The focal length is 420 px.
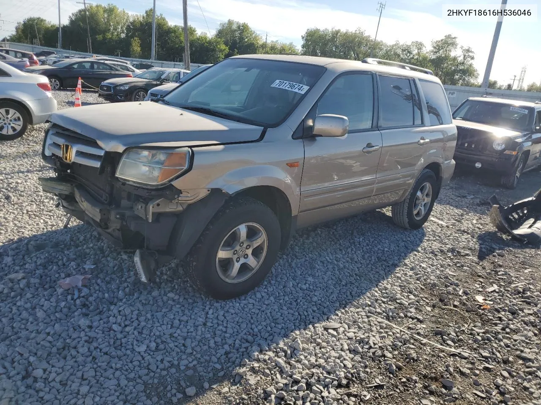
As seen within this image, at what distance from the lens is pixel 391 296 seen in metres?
3.87

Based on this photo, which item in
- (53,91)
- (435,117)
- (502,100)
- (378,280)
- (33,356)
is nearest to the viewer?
(33,356)

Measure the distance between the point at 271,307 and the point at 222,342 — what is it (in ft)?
2.03

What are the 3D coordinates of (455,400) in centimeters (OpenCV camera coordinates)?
(120, 129, 272)

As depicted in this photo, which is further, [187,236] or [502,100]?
[502,100]

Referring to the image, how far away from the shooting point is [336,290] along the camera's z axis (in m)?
3.82

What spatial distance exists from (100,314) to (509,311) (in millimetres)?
3571

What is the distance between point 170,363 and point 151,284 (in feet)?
3.10

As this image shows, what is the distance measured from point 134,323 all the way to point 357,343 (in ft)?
5.39

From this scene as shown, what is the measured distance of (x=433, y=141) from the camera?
5.19m

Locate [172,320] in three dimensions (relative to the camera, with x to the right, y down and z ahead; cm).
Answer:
(-73, 87, 309)

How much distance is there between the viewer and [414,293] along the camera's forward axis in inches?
158

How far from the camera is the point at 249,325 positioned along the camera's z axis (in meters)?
3.16

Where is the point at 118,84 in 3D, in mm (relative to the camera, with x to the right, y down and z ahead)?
(-5460, -4234, 14984)

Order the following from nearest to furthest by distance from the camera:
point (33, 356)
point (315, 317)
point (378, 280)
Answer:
1. point (33, 356)
2. point (315, 317)
3. point (378, 280)

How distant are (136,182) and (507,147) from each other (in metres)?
8.25

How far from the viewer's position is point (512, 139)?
866cm

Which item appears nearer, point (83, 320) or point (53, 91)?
point (83, 320)

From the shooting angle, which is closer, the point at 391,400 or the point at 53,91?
the point at 391,400

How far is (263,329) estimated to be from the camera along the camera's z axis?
3133 mm

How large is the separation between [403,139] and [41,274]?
3788mm

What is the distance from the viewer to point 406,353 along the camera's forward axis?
10.1 ft

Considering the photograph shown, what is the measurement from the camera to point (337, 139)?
383 centimetres
